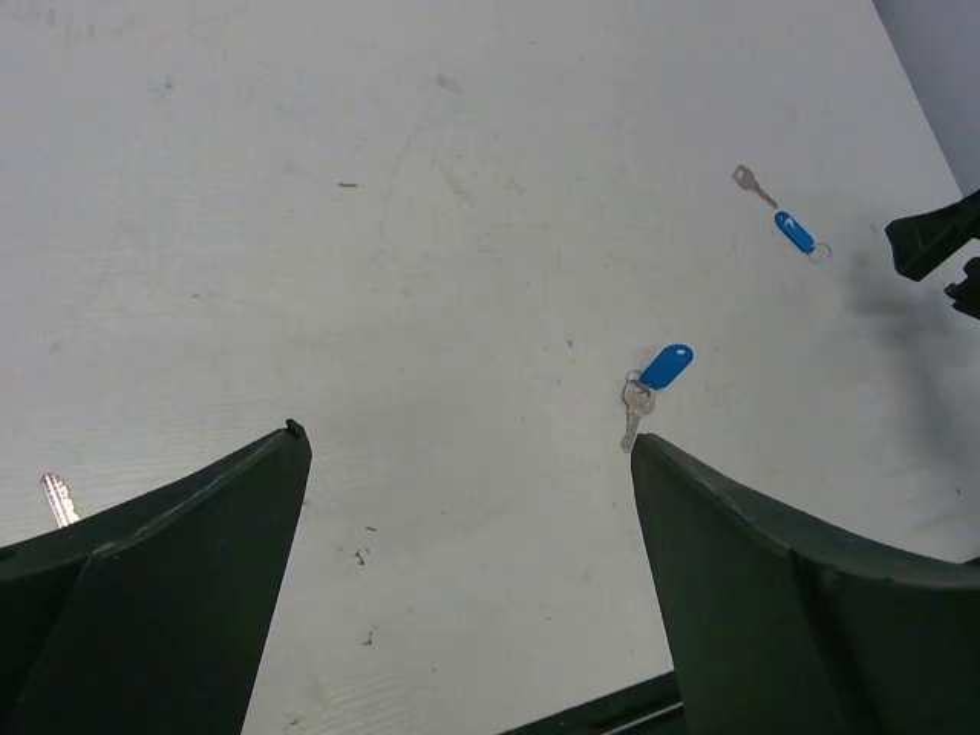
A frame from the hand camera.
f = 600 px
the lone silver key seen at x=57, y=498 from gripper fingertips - 10in
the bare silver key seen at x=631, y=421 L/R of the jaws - right
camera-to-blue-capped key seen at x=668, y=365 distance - 16in
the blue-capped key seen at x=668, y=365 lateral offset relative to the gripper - 5in right
